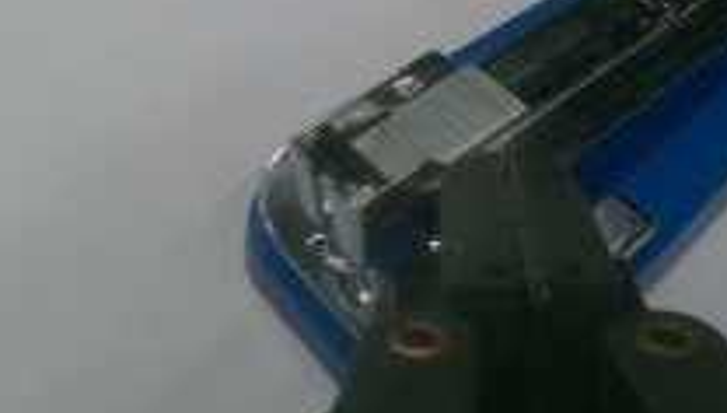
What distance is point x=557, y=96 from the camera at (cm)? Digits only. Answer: 11.3
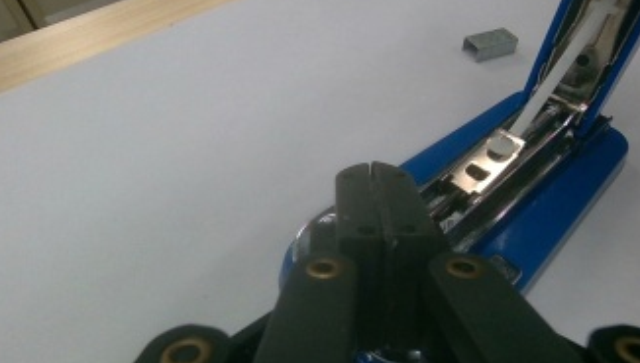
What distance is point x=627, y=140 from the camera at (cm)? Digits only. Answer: 15.6
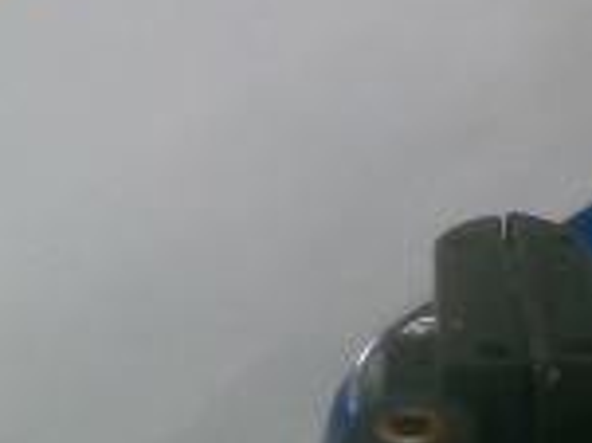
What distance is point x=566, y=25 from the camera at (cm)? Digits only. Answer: 20.4
